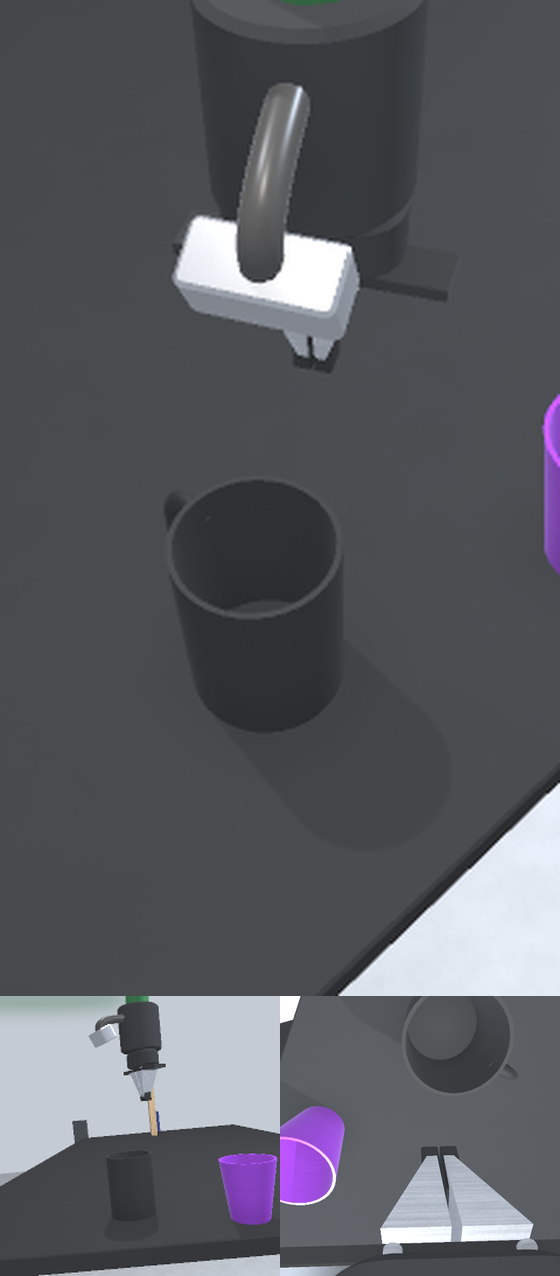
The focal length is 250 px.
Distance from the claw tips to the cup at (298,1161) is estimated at 26.5cm.
